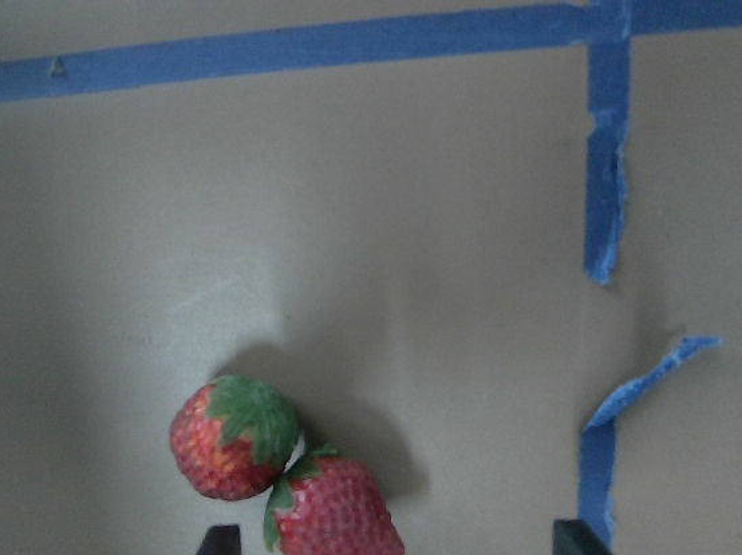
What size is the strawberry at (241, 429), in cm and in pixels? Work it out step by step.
Real span ≈ 3.1 cm
Edges: (190, 481), (278, 393)
Apparent span = √((278 − 190)² + (481 − 393)²) = 124 px
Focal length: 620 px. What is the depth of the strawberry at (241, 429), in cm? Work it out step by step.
Distance = focal length × real span ÷ apparent span = 620 × 3.1 ÷ 124 = 15.5 cm
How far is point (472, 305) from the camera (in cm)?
16.5
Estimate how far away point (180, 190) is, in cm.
16.5
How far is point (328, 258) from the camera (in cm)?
16.5
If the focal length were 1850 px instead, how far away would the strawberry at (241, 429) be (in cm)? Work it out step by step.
Distance = focal length × real span ÷ apparent span = 1850 × 3.1 ÷ 124 = 46.2 cm
